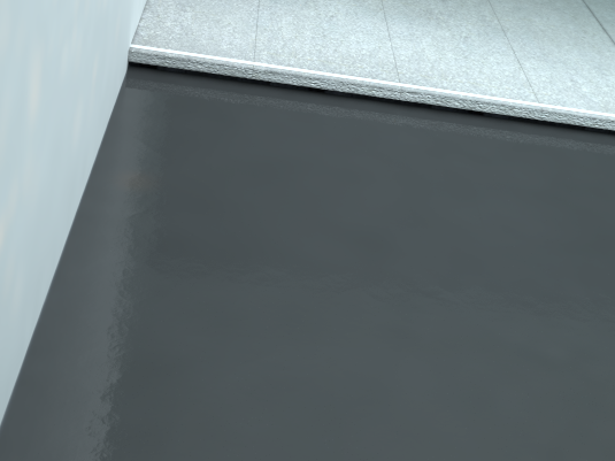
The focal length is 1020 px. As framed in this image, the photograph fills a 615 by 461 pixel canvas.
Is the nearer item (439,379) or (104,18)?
(439,379)

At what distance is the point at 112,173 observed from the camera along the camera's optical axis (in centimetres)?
248

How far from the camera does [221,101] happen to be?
2895mm

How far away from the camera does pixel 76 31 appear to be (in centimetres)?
195

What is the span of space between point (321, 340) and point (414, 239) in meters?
0.48

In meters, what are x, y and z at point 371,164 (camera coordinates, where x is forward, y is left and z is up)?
(2.72, -0.17, 0.18)

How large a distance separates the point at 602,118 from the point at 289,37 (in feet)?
3.35

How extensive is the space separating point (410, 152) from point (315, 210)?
1.53ft

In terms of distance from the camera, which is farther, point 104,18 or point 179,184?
point 179,184

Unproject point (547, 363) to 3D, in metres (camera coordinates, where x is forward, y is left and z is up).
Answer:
(2.10, -0.50, -0.28)

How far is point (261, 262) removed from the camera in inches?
88.7

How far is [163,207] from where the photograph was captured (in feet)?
7.81

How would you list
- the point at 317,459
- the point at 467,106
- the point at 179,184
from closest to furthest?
1. the point at 317,459
2. the point at 179,184
3. the point at 467,106

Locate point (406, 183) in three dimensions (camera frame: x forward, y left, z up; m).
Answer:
(2.66, -0.26, 0.12)

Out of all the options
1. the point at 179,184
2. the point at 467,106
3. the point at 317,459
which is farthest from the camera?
the point at 467,106

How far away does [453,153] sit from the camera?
285 cm

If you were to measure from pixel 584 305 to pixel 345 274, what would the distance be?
55 cm

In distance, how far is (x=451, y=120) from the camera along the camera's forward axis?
3.04 metres

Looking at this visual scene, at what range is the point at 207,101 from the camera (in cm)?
288

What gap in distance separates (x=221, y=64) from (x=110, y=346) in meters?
1.24

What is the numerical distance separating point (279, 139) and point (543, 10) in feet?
5.38

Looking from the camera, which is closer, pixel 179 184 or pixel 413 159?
pixel 179 184

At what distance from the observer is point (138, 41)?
301 centimetres
